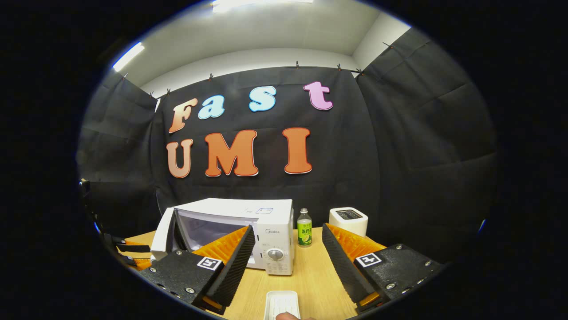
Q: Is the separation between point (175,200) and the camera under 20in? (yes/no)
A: No
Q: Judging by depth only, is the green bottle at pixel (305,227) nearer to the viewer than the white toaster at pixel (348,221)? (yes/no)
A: No
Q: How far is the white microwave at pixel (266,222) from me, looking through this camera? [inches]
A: 12.6in
